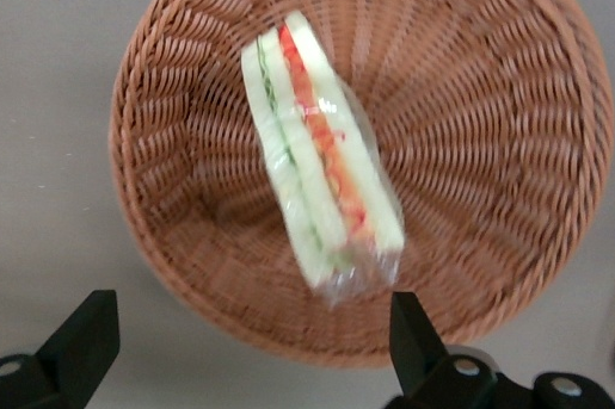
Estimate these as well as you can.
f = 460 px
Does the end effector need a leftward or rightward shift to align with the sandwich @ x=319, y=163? right
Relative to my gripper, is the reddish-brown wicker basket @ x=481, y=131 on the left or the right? right
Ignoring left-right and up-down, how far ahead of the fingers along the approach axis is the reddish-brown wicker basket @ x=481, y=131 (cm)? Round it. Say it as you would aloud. fifteen centimetres
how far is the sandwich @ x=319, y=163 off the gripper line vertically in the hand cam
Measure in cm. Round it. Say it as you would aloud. up by three centimetres
